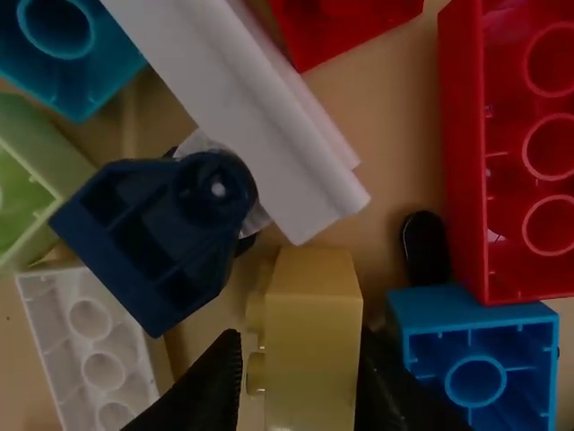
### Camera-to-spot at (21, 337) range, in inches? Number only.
4.6

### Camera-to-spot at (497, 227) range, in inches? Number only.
3.2

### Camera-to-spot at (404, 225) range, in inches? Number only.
3.8

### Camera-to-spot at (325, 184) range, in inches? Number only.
2.4

